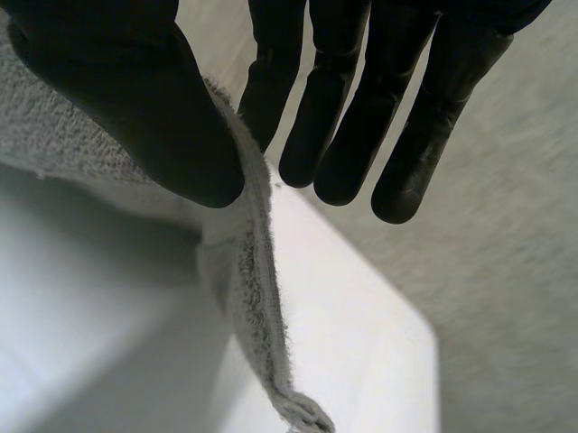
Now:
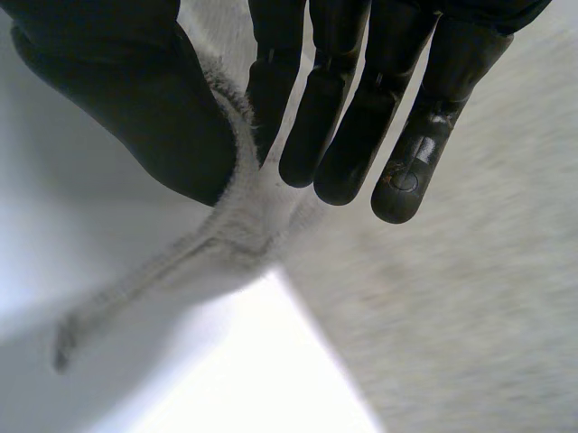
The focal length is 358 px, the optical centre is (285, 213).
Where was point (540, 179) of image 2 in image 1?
[523, 57]
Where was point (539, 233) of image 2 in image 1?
[530, 107]
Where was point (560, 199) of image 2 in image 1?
[544, 71]
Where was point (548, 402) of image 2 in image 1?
[561, 255]
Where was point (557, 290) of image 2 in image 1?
[555, 154]
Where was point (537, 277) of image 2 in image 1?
[535, 148]
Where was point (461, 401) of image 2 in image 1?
[486, 272]
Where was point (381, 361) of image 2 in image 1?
[410, 253]
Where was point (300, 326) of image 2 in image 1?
[334, 238]
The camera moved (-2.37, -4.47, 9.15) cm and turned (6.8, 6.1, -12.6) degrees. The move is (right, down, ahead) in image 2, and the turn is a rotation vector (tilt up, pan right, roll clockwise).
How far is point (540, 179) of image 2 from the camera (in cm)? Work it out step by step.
Same point in image 1: (523, 57)
Lens distortion: small
Corrected for the turn = (523, 57) rotated by (-6.8, -6.1, 12.6) degrees = (486, 159)
Parallax in x = 486 − 540 = -54 px
Pixels from centre = 486 − 285 = 201 px
Depth = (focal length × move right − pixels from centre × move ahead) ÷ parallax = (358 × (-2.37) − 201 × 9.15) ÷ (-54) = (-848.46 − 1839.15) ÷ (-54) = -2687.61 ÷ (-54) = 49.8 cm
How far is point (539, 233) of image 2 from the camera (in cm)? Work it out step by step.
Same point in image 1: (530, 107)
Lens distortion: small
Corrected for the turn = (530, 107) rotated by (-6.8, -6.1, 12.6) degrees = (485, 204)
Parallax in x = 485 − 539 = -54 px
Pixels from centre = 485 − 285 = 200 px
Depth = (focal length × move right − pixels from centre × move ahead) ÷ parallax = (358 × (-2.37) − 200 × 9.15) ÷ (-54) = (-848.46 − 1830) ÷ (-54) = -2678.46 ÷ (-54) = 49.6 cm
